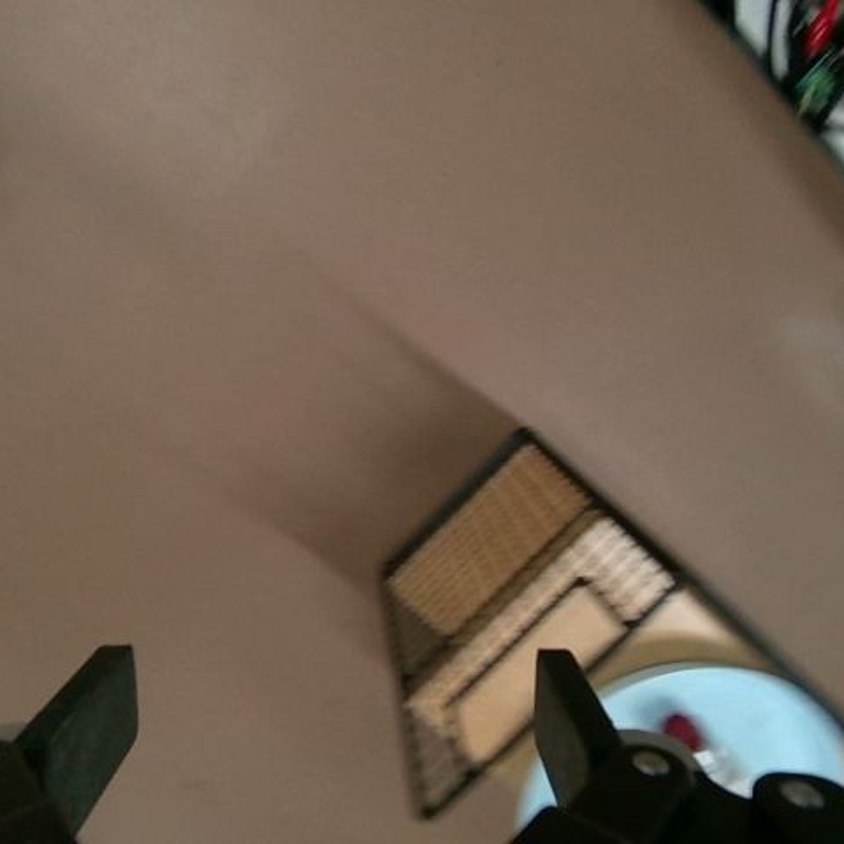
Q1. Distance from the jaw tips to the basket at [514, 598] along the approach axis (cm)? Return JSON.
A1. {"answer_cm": 19.6}

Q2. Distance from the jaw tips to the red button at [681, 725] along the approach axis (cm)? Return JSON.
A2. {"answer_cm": 20.9}

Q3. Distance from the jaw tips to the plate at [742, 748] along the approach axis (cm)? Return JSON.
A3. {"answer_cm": 21.7}

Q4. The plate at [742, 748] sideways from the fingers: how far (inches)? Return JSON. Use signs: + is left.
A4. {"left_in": -8.7}

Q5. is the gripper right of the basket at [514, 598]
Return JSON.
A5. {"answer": false}

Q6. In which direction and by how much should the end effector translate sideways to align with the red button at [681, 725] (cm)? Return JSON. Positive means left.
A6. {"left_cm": -18.2}

